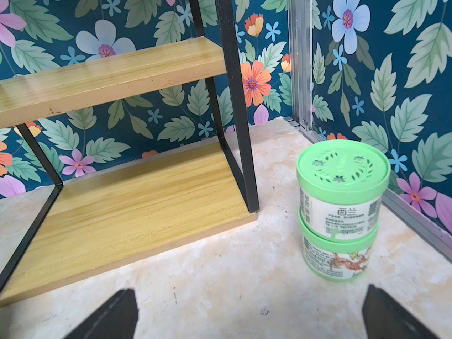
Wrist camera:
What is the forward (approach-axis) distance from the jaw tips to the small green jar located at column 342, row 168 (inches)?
roughly 4.2 inches
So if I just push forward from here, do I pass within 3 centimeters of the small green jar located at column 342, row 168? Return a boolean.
false
